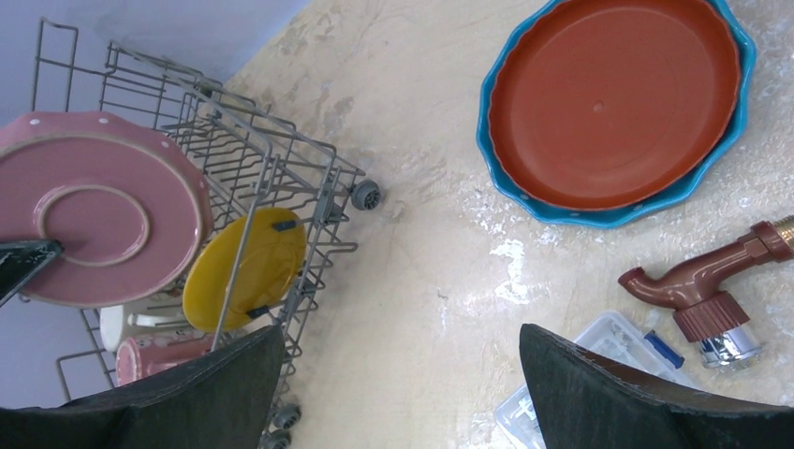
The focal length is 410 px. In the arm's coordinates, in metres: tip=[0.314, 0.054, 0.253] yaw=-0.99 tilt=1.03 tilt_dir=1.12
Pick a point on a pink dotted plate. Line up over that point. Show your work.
Pink dotted plate: at (103, 187)
Going straight down, the gripper lands at: (589, 293)
Offset right in the image ≈ -0.321 m
Offset up in the image ≈ 0.092 m
Image right, in the arm's axes = (cos(yaw), sin(yaw)) = (cos(-0.99), sin(-0.99)) = (0.549, -0.836)
Image up, in the arm's axes = (-sin(yaw), cos(yaw)) = (0.836, 0.549)
Move = offset right × image right + offset up × image up = -0.321 × (0.549, -0.836) + 0.092 × (0.836, 0.549) = (-0.099, 0.319) m
Target = tip + move = (0.314, 0.054) + (-0.099, 0.319) = (0.215, 0.373) m
Distance to move = √((-0.099)² + 0.319²) = 0.334 m
Already lined up (within 0.02 m)? 0.334 ≥ 0.02, so no
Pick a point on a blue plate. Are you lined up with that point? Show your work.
Blue plate: at (605, 219)
Going straight down, the gripper lands at: (589, 293)
Offset right in the image ≈ 0.022 m
Offset up in the image ≈ 0.057 m
Image right, in the arm's axes = (cos(yaw), sin(yaw)) = (cos(-0.99), sin(-0.99)) = (0.549, -0.836)
Image up, in the arm's axes = (-sin(yaw), cos(yaw)) = (0.836, 0.549)
Move = offset right × image right + offset up × image up = 0.022 × (0.549, -0.836) + 0.057 × (0.836, 0.549) = (0.060, 0.013) m
Target = tip + move = (0.314, 0.054) + (0.060, 0.013) = (0.374, 0.067) m
Distance to move = √(0.060² + 0.013²) = 0.061 m
Lined up (within 0.02 m)? 0.061 ≥ 0.02, so no
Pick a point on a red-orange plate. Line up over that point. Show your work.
Red-orange plate: at (616, 89)
Going straight down, the gripper lands at: (589, 293)
Offset right in the image ≈ 0.032 m
Offset up in the image ≈ 0.160 m
Image right, in the arm's axes = (cos(yaw), sin(yaw)) = (cos(-0.99), sin(-0.99)) = (0.549, -0.836)
Image up, in the arm's axes = (-sin(yaw), cos(yaw)) = (0.836, 0.549)
Move = offset right × image right + offset up × image up = 0.032 × (0.549, -0.836) + 0.160 × (0.836, 0.549) = (0.151, 0.061) m
Target = tip + move = (0.314, 0.054) + (0.151, 0.061) = (0.465, 0.115) m
Distance to move = √(0.151² + 0.061²) = 0.163 m
Already lined up (within 0.02 m)? 0.163 ≥ 0.02, so no
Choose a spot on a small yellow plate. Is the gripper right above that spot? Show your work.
Small yellow plate: at (272, 261)
Going straight down, the gripper lands at: (589, 293)
Offset right in the image ≈ -0.270 m
Offset up in the image ≈ 0.029 m
Image right, in the arm's axes = (cos(yaw), sin(yaw)) = (cos(-0.99), sin(-0.99)) = (0.549, -0.836)
Image up, in the arm's axes = (-sin(yaw), cos(yaw)) = (0.836, 0.549)
Move = offset right × image right + offset up × image up = -0.270 × (0.549, -0.836) + 0.029 × (0.836, 0.549) = (-0.124, 0.242) m
Target = tip + move = (0.314, 0.054) + (-0.124, 0.242) = (0.190, 0.296) m
Distance to move = √((-0.124)² + 0.242²) = 0.272 m
Lined up (within 0.02 m)? 0.272 ≥ 0.02, so no
